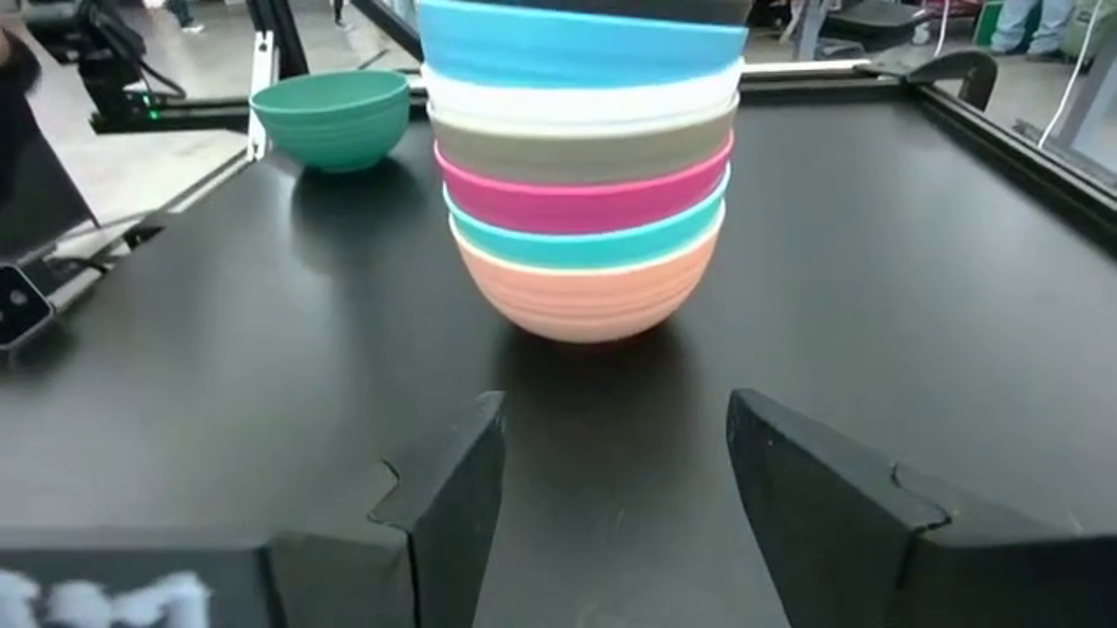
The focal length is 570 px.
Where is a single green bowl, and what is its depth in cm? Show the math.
Pixel: (332, 114)
Endpoints: (260, 121), (409, 121)
Apparent size = 409 - 260 = 149 px
Physical size ≈ 12.6 cm
Depth = focal length · physical size / apparent size = 570 · 12.6 / 149 = 48.2 cm
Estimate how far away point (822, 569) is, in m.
0.074
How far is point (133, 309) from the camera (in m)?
0.375
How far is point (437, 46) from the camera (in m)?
0.211
